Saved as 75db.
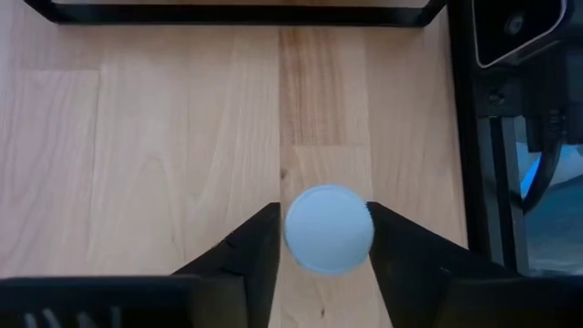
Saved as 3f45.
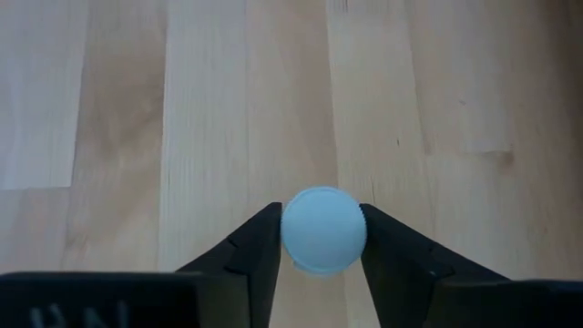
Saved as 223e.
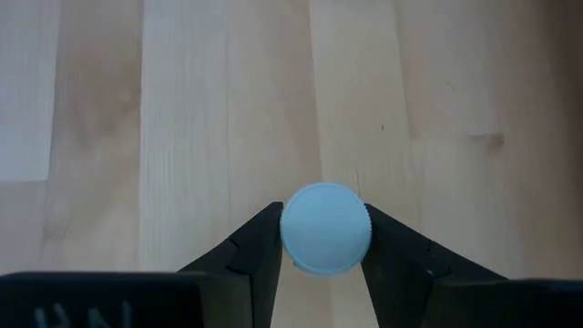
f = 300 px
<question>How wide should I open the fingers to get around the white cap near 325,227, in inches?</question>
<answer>1.1</answer>
